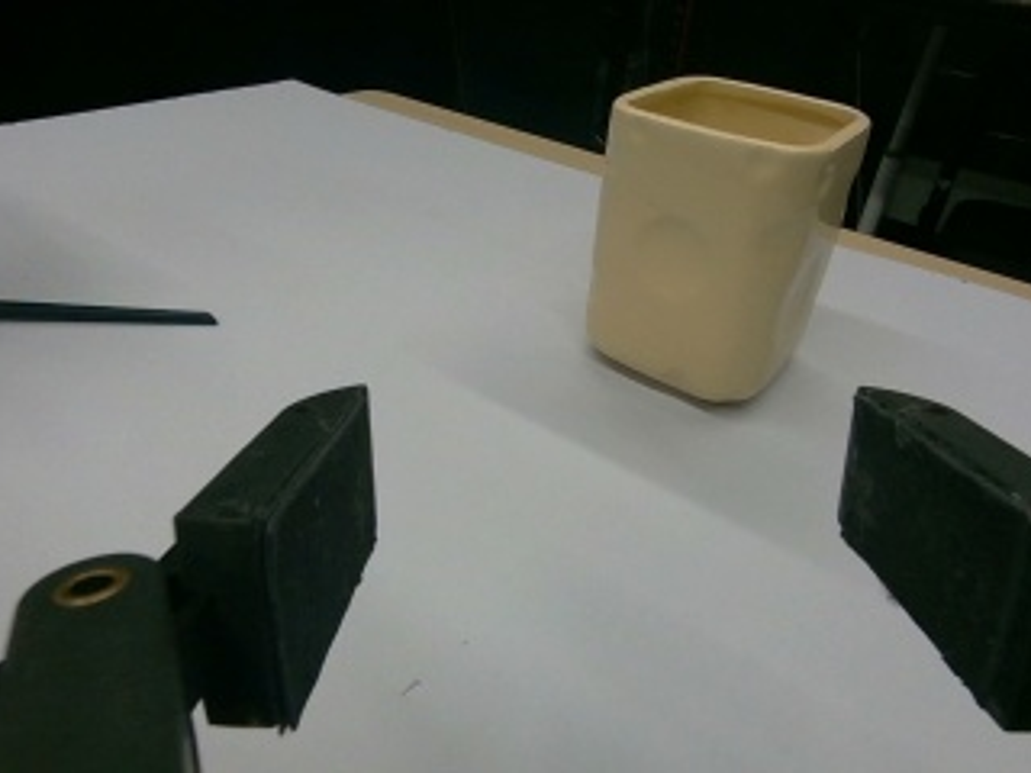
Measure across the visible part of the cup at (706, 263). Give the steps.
Actual size: about 13.3 cm
Opposite edges: (677, 390), (748, 86)
Size in the image = sqrt((748 - 677)^2 + (390 - 86)^2) = 312 px
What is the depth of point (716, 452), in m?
0.272
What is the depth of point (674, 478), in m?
0.258
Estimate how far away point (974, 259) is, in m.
1.010
